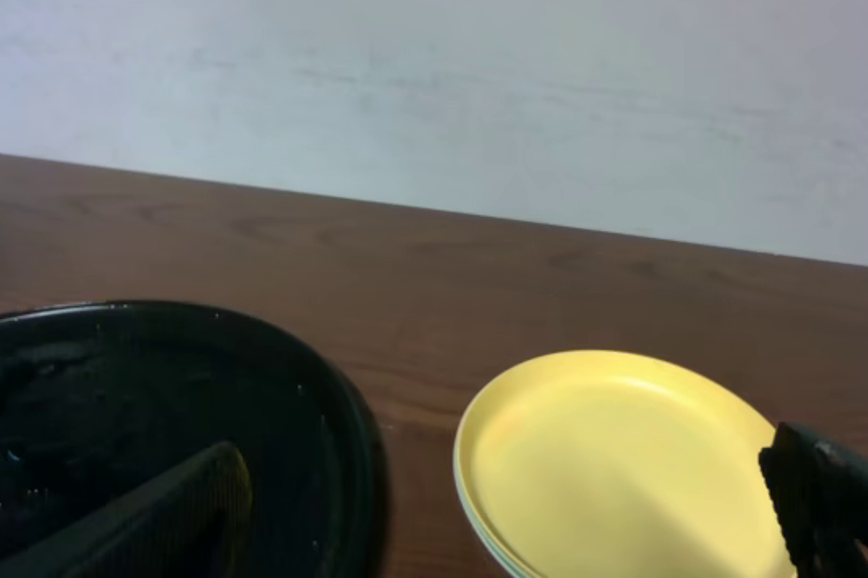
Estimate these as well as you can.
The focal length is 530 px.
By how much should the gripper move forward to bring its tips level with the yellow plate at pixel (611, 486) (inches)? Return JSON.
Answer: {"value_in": 5.9}
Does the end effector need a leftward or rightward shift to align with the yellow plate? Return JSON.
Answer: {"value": "right"}
